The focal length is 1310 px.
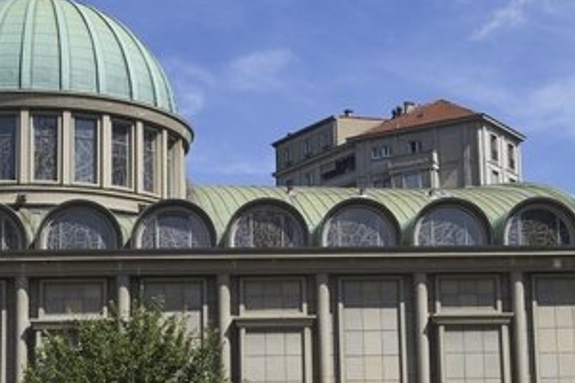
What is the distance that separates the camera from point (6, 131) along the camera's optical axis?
2123 inches

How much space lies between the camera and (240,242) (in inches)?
1932

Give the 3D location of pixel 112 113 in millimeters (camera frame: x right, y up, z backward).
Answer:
(-7401, 3268, -55291)

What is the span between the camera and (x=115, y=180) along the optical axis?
180 feet

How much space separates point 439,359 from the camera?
158 feet

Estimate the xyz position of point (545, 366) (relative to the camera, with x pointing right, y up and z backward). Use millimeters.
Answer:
(9577, -6523, -48722)

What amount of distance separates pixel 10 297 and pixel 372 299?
1320 centimetres

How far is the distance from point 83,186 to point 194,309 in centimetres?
839

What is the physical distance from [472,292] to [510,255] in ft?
6.49

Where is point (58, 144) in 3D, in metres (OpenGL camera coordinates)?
(-9.45, 1.93, -53.98)

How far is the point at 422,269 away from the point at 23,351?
582 inches

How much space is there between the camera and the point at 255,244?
49.0 meters

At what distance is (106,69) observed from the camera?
5679 cm

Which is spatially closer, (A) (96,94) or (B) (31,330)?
(B) (31,330)

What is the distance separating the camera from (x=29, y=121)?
177 ft

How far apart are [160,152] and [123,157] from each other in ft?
7.32

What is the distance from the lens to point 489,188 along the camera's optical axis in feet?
186

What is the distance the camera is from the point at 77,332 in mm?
45937

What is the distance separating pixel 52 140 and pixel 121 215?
14.4 feet
